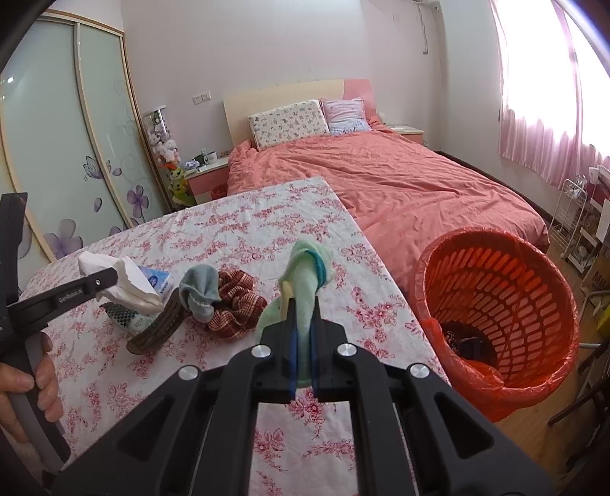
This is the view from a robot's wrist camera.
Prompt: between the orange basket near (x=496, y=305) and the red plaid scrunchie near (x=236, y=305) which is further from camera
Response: orange basket

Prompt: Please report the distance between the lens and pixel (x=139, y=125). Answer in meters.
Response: 1.646

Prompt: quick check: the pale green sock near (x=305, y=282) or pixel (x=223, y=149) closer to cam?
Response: pale green sock near (x=305, y=282)

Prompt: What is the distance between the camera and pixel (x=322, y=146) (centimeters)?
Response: 170.5

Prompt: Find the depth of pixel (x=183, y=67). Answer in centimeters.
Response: 150.2

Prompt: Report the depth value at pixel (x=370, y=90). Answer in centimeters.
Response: 197.3

